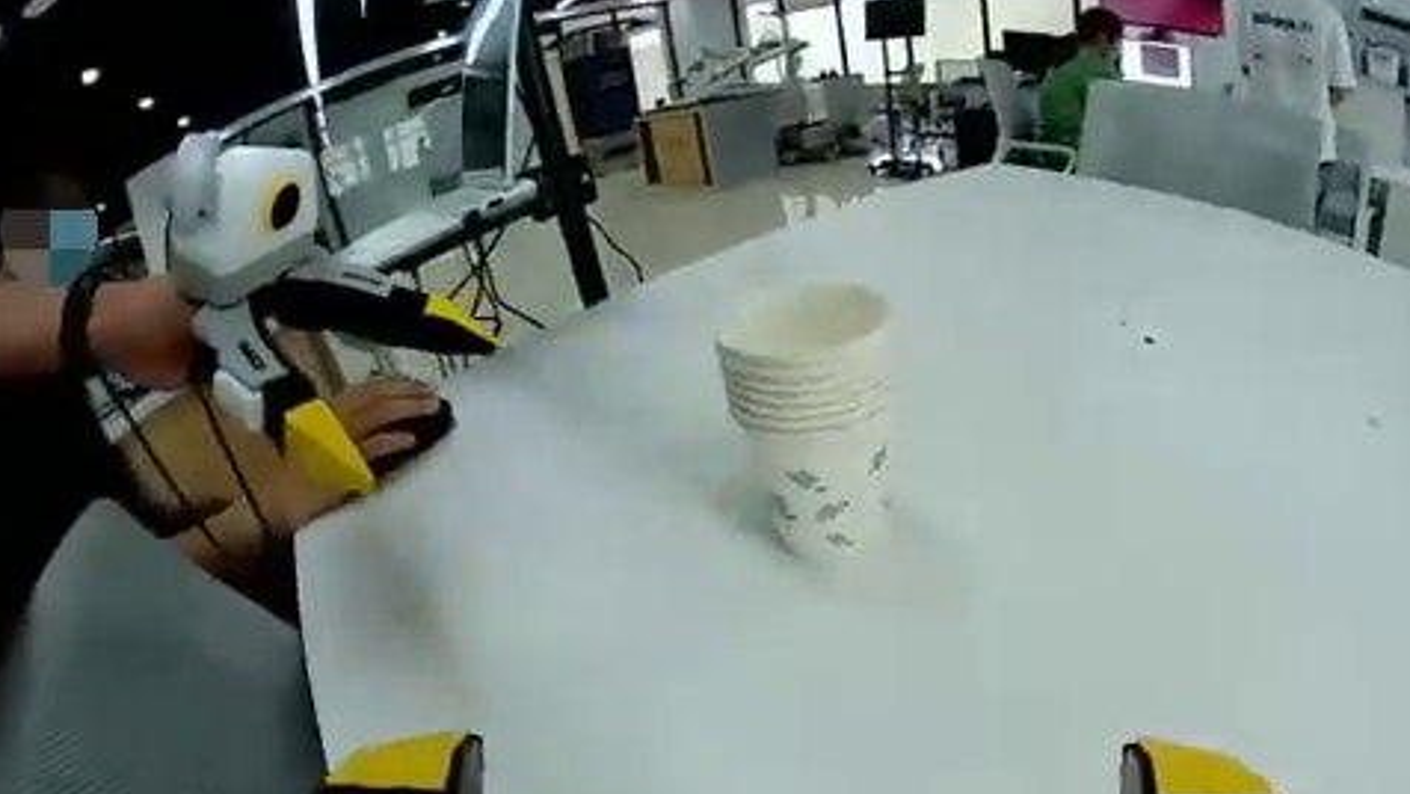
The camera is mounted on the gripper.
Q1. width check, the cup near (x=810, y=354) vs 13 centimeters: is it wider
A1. nope

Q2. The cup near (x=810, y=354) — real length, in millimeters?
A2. 128 millimeters

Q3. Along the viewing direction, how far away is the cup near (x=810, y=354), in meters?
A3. 0.230 meters

